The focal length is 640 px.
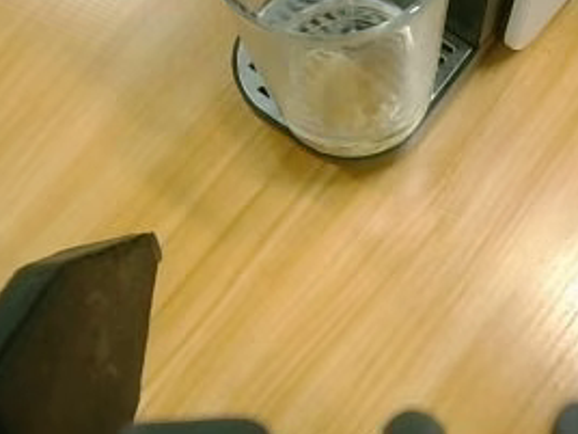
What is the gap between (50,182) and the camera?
0.299m

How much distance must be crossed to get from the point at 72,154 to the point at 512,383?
21.0cm

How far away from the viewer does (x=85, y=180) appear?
29.7 cm

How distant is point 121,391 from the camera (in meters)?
0.111

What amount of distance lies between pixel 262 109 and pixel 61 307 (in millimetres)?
178

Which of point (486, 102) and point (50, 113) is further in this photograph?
point (50, 113)

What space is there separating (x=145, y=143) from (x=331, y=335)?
118mm

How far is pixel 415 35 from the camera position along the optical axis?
0.193 meters

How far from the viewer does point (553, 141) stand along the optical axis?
0.270m

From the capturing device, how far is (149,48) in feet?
1.030

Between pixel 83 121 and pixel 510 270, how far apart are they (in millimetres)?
196

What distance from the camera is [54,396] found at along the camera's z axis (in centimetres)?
9.4

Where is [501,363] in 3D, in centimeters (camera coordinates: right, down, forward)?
(8.4, 5.8, 24.3)

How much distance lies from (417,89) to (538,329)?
0.107 meters

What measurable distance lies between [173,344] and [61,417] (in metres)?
0.174

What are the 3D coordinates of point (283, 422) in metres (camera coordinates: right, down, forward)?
(-0.002, 0.080, 0.249)

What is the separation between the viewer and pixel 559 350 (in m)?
0.241

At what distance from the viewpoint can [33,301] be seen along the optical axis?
9.6 centimetres

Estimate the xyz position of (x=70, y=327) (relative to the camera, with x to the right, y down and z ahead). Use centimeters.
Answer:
(-3.2, 1.6, 10.0)
